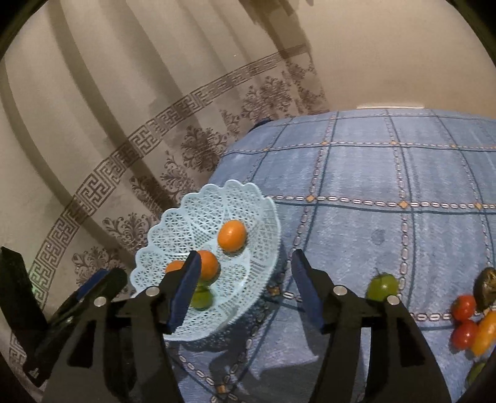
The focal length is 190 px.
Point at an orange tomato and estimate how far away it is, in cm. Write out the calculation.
Pixel: (231, 238)
Edge pixels: (225, 251), (239, 221)
Size in the image = sqrt((239 - 225)^2 + (251 - 221)^2) = 33 px
Real size ≈ 4.2 cm
Depth = focal length * real size / size in the image = 190 * 4.2 / 33 = 24.2 cm
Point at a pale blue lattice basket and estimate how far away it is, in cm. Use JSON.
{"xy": [185, 228], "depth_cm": 29.3}
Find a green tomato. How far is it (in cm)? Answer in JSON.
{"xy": [383, 286], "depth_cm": 11.7}
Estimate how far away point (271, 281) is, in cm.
19.7
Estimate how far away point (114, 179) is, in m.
0.26
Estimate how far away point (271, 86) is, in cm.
56.7
